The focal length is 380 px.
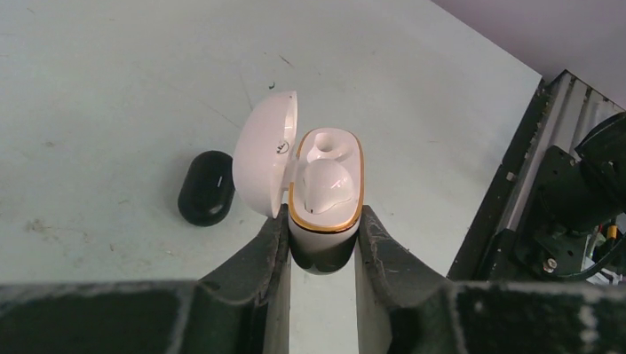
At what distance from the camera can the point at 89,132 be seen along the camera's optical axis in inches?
12.81

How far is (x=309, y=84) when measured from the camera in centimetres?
42.5

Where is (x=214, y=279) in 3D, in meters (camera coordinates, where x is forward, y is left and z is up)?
(0.080, 0.020, -0.021)

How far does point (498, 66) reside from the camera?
1.814 ft

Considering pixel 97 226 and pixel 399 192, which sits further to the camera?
pixel 399 192

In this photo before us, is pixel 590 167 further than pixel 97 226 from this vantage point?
Yes

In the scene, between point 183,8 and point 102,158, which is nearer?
point 102,158

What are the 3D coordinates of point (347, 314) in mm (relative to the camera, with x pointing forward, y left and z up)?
(297, -27, -107)

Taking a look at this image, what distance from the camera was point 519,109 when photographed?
506mm

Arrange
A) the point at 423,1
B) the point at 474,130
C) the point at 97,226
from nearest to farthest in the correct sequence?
the point at 97,226 < the point at 474,130 < the point at 423,1

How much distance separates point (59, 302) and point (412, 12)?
0.62 m

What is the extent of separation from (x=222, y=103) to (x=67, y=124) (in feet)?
0.43

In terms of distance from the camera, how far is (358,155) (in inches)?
4.89

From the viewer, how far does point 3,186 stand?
11.23 inches

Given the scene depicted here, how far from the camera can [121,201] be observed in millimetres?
301

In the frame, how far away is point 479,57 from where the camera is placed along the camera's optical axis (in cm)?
55.1

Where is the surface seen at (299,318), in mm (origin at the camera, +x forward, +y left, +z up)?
(287, 9, -105)

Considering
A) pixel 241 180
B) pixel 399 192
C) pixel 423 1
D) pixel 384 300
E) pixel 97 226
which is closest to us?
pixel 384 300

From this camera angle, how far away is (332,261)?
0.390 feet

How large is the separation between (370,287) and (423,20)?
1.860 feet

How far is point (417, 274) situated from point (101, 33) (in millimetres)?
418

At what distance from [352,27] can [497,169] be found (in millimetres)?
262

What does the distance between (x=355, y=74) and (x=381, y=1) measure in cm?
18.5
